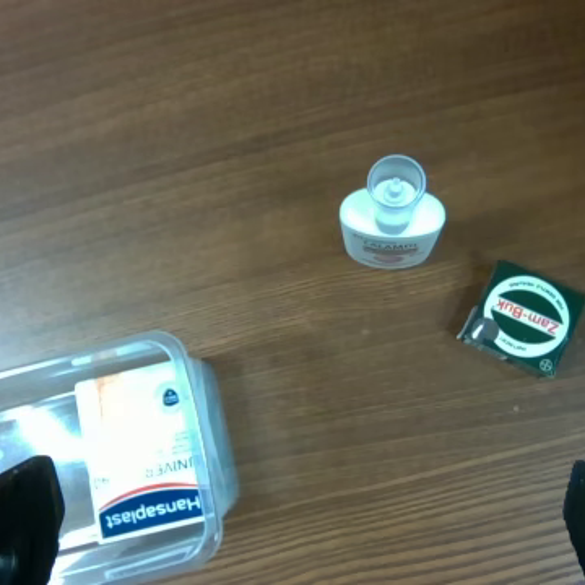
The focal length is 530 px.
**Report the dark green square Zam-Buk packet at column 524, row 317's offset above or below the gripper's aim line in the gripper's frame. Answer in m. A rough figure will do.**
The gripper should go 0.09 metres down.

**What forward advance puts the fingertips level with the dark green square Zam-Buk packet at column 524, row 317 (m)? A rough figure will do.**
About 0.25 metres along the axis.

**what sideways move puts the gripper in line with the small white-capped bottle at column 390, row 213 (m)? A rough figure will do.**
Best guess: 0.03 metres right.

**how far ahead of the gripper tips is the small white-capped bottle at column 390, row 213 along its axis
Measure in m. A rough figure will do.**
Estimated 0.21 metres.

